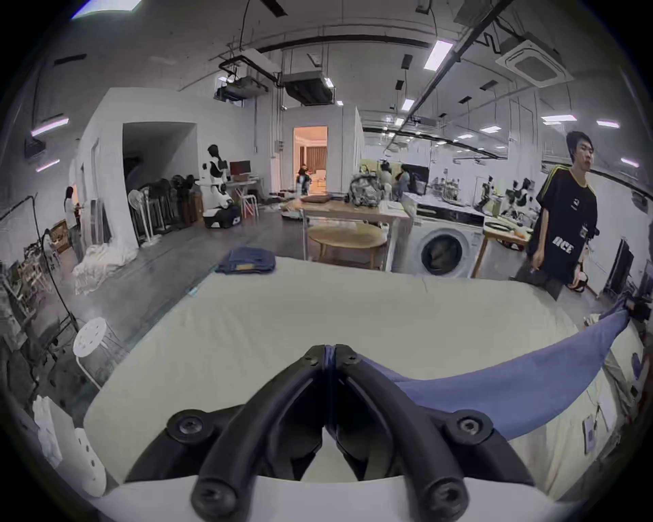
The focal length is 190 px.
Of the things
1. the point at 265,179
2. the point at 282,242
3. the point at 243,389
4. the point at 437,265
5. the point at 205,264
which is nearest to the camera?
the point at 243,389

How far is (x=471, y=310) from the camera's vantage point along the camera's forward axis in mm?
650

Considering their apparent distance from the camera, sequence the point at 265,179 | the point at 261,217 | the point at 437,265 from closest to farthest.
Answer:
the point at 437,265, the point at 261,217, the point at 265,179

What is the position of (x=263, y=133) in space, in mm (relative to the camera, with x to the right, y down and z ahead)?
(-1889, -3810, 4733)

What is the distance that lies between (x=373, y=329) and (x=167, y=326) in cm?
70.5

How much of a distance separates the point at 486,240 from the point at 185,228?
481.5 cm

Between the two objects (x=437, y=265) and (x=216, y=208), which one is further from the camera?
(x=216, y=208)

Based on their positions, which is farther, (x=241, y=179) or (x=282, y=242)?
(x=241, y=179)

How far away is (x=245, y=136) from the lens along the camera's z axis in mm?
4682

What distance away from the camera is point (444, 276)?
1.382 metres

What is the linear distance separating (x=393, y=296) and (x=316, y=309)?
32.2 centimetres

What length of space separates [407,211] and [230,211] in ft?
9.874

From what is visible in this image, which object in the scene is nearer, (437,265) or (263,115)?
(437,265)

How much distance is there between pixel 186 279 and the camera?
180.4 cm

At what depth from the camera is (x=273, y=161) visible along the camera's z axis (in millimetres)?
5252

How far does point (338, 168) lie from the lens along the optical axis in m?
5.563

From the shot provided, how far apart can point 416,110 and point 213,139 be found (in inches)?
263.42

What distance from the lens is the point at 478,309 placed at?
0.648m

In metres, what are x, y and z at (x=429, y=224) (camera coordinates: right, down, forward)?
(0.724, -0.259, 1.231)

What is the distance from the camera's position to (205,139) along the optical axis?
341.7cm

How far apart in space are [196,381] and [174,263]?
244.2 centimetres

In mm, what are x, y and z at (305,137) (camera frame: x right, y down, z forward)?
(-721, -4124, 5593)

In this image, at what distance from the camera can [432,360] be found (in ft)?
1.537
